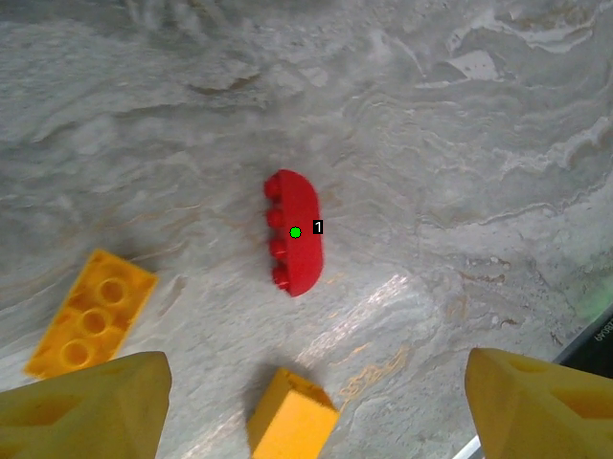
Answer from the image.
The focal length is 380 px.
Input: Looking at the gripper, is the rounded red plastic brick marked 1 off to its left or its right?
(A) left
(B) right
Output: A
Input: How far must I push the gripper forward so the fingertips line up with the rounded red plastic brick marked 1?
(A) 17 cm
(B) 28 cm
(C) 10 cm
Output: C
